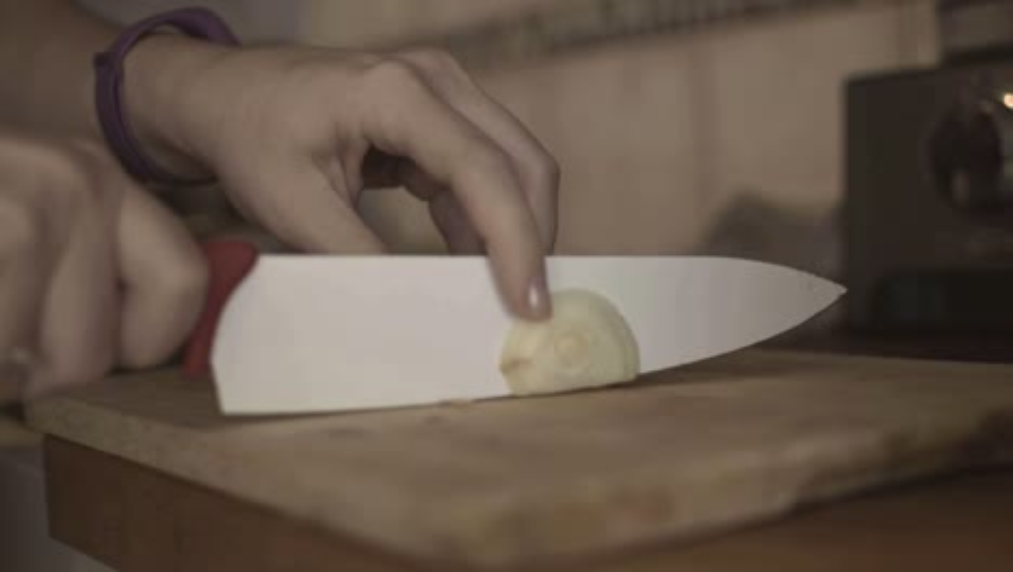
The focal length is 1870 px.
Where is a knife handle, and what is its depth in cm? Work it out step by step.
Pixel: (217, 297)
Opposite edges: (191, 375), (237, 241)
Apparent span = √((237 - 191)² + (375 - 241)²) = 142 px
Actual span ≈ 4.5 cm
Distance from the camera = focal length × actual span / apparent span = 1870 × 4.5 / 142 = 59.3 cm
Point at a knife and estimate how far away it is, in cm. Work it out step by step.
Pixel: (451, 319)
Opposite edges: (191, 339), (840, 293)
Apparent span = √((840 - 191)² + (339 - 293)²) = 651 px
Actual span ≈ 20.0 cm
Distance from the camera = focal length × actual span / apparent span = 1870 × 20.0 / 651 = 57.5 cm
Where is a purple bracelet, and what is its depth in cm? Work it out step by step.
Pixel: (115, 85)
Opposite edges: (117, 157), (178, 9)
Apparent span = √((178 - 117)² + (157 - 9)²) = 160 px
Actual span ≈ 6.1 cm
Distance from the camera = focal length × actual span / apparent span = 1870 × 6.1 / 160 = 71.3 cm
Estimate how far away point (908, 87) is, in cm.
82.4
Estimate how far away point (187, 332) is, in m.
0.610
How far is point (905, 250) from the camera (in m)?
0.830
